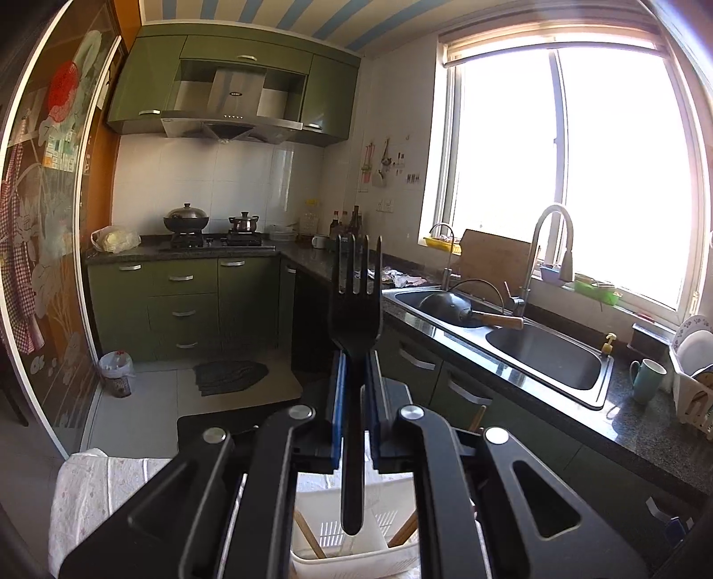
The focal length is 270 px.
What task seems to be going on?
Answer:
Moving a utensil to or from a basket.
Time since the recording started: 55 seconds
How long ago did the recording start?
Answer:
The recording started 55 seconds ago.
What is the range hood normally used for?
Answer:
It is used to draw away smoke, steam and smells from cooking.
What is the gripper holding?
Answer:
The gripper is holding a black fork.
Distance, the steel double sink at <513, 339> to the black plastic fork at <357, 307>? No need to be exact. Answer in a sentence.
Answer:
Going straight from the steel double sink at <513, 339> to the black plastic fork at <357, 307> covers 3 ft.
